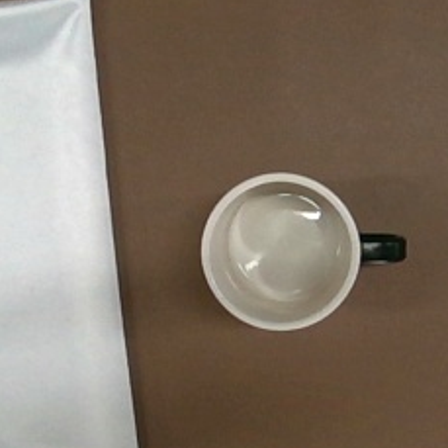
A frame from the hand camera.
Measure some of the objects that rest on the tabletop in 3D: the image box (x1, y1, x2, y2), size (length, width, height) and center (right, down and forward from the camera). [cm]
white mug: [202, 172, 405, 331]; [11.0, 9.8, 6.9]; [4.3, 1.3, 50.2] cm

